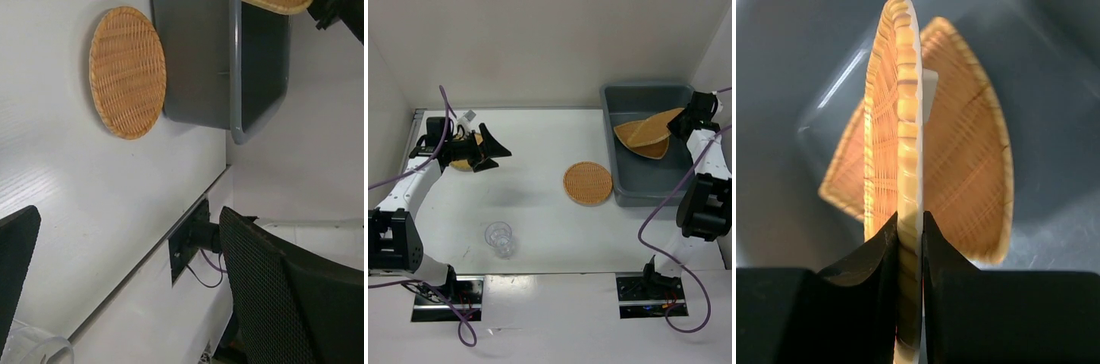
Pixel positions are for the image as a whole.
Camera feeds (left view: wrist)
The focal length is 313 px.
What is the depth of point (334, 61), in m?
0.670
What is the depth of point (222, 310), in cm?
105.0
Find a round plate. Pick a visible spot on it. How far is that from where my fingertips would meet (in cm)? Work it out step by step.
Where the fingertips would meet: pixel (127, 210), depth ≈ 14.9 cm
Round plate: pixel (127, 72), depth ≈ 44.7 cm
Ahead = object depth − fingertip depth = 44.7 − 14.9 = 29.8 cm
Right of the fingertips ≈ -1.2 cm
Down from the fingertips ≈ -16.6 cm
Total distance = √(ahead² + right² + down²) = √(29.8² + (-1.2)² + (-16.6)²) = 34.1 cm
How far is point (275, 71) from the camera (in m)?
0.711
